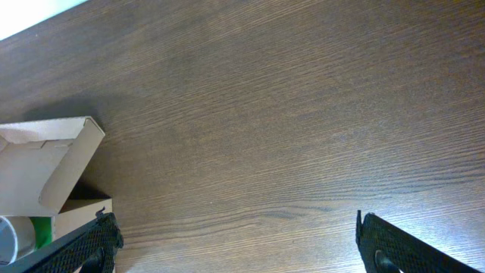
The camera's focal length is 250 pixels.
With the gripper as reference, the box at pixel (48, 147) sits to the left.
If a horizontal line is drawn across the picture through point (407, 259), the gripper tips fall above it.
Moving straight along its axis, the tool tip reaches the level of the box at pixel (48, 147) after 27.5 centimeters.
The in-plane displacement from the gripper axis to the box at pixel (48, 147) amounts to 31.2 centimeters left and 10.9 centimeters down.
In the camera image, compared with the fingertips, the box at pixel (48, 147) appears higher.
